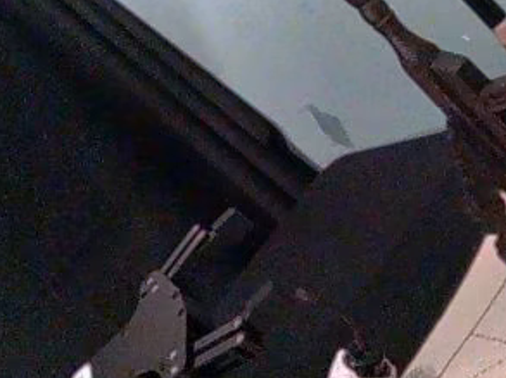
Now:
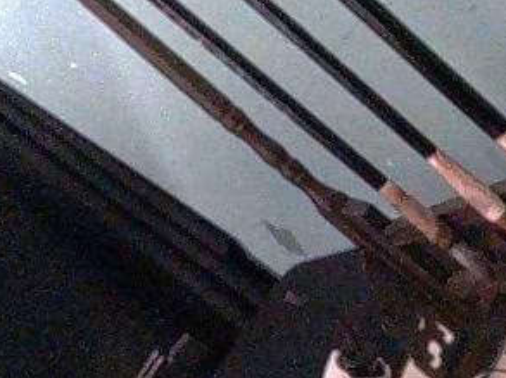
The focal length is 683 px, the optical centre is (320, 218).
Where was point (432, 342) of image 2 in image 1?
out of view
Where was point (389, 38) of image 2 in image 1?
out of view
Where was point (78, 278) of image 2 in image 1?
[109, 155]
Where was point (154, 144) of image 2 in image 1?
[195, 12]
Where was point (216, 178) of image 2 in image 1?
[261, 53]
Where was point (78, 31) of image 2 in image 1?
out of view
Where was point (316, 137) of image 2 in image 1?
out of view
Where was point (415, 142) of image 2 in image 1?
out of view
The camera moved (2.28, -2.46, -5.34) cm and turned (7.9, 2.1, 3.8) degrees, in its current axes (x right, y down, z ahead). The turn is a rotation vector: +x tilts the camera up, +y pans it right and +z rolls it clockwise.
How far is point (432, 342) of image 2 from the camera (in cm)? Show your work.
In image 1: out of view, so can't triangulate
Depth ≈ 38.2 cm
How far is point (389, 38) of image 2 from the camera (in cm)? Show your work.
In image 1: out of view, so can't triangulate
Depth ≈ 21.8 cm
